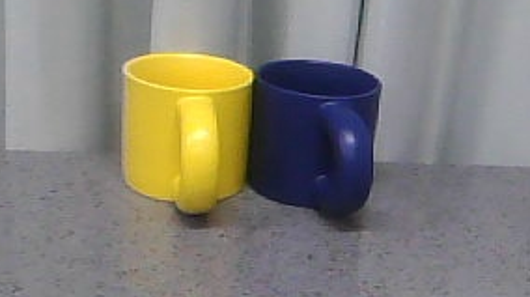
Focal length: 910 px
### The yellow mug at [183, 131] never gets reached by a sideways scan starting at the image centre if the scan goes which way, left or right?
right

### Splitting the image with a vertical line between the blue mug at [312, 127] and the yellow mug at [183, 131], is the yellow mug at [183, 131] in the right or left part?
left

